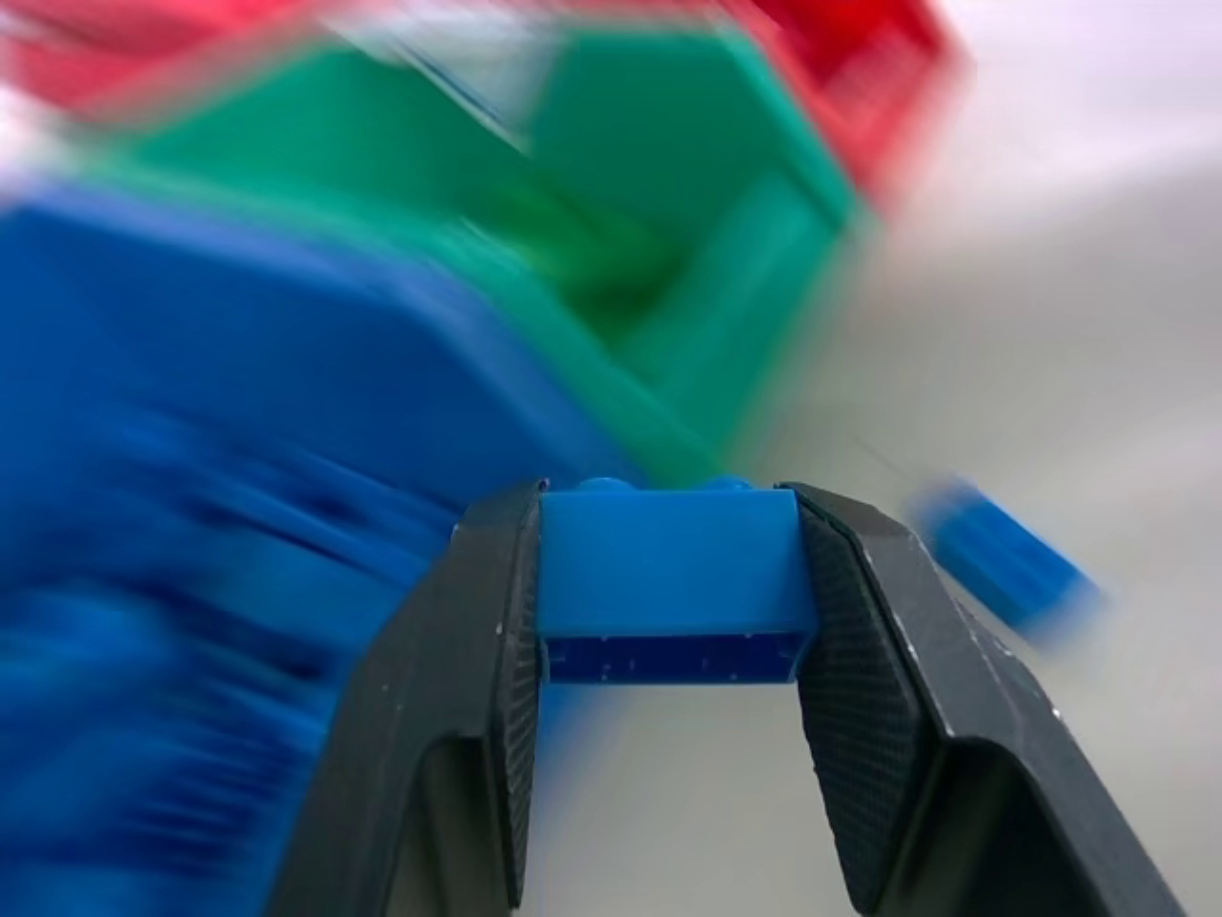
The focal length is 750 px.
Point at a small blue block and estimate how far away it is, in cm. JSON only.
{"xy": [669, 587], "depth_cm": 8.5}
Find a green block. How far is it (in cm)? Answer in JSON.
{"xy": [655, 239], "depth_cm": 23.2}
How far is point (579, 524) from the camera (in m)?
0.091
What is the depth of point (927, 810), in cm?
6.2
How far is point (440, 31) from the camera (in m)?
0.246
